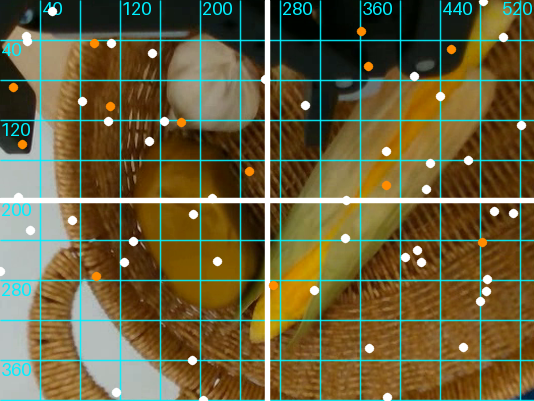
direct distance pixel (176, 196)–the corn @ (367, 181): 0.093 metres
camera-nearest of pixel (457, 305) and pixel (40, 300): pixel (40, 300)
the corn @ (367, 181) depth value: 0.290 metres
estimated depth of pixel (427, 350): 0.341 metres
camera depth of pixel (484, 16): 0.280 metres
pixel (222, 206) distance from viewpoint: 0.305 metres
